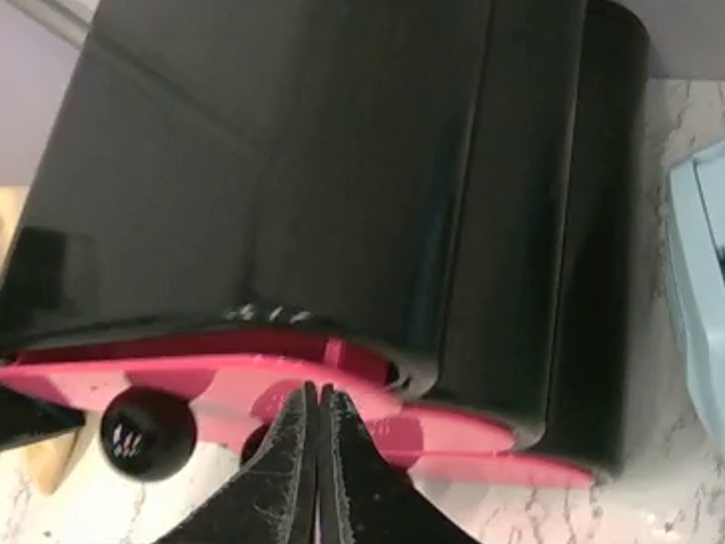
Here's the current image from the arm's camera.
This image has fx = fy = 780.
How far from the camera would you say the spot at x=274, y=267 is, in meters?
0.189 meters
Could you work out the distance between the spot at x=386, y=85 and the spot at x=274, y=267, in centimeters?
6.0 centimeters
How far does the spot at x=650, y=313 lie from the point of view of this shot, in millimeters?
319 millimeters
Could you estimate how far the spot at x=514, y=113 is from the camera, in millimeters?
257 millimeters
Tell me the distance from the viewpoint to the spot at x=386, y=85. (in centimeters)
21.0 centimeters
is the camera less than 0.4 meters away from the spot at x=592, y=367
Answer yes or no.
Yes
